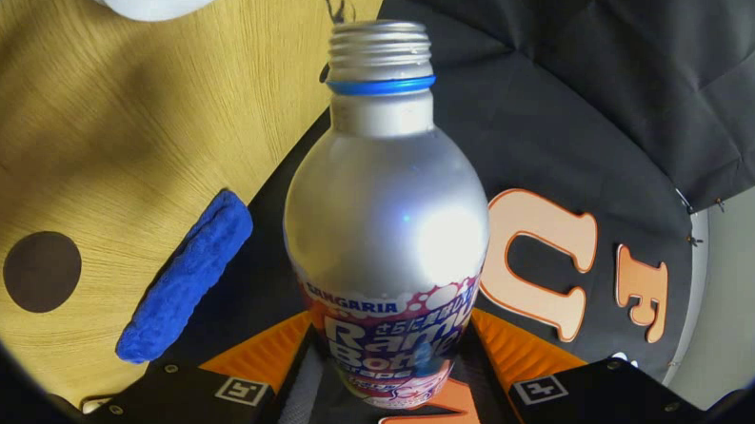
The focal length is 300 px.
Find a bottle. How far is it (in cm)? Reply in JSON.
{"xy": [384, 200], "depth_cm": 7.2}
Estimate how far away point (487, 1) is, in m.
0.517
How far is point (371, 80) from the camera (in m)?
0.071
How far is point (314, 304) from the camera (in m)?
0.088
